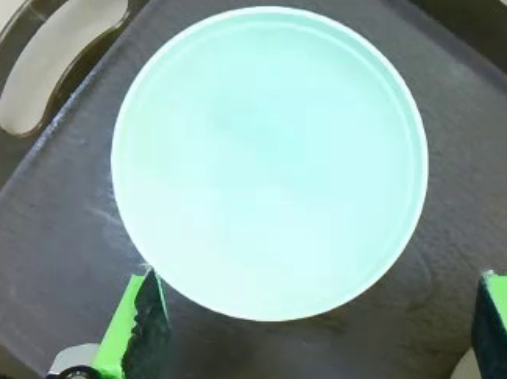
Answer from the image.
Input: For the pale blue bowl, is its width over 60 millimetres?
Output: Yes.
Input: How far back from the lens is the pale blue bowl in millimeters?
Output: 206 millimetres.
